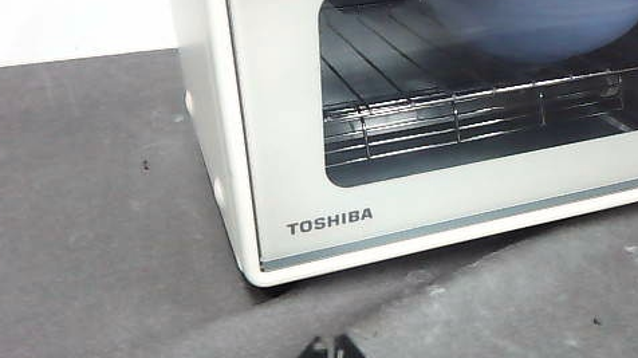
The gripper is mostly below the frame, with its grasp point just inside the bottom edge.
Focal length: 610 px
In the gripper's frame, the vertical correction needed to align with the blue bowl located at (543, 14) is 55 millimetres up.
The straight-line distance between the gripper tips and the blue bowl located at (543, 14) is 245 millimetres.
